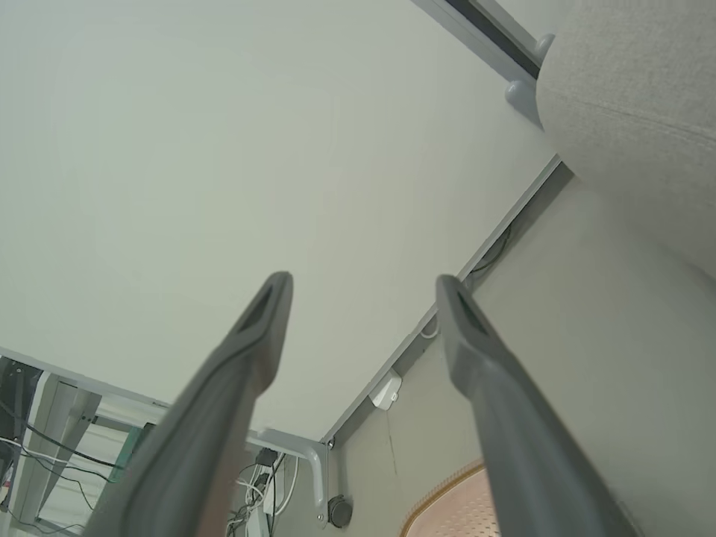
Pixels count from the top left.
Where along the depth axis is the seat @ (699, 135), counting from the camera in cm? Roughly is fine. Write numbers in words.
nineteen centimetres

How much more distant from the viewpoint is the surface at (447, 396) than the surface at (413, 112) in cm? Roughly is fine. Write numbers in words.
fifteen centimetres

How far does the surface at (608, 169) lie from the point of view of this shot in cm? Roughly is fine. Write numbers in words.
thirty centimetres

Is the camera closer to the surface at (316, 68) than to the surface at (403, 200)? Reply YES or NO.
YES

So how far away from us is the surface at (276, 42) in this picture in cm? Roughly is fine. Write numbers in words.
fifty-four centimetres

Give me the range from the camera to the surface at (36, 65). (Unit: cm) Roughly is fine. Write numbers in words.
fifty-two centimetres

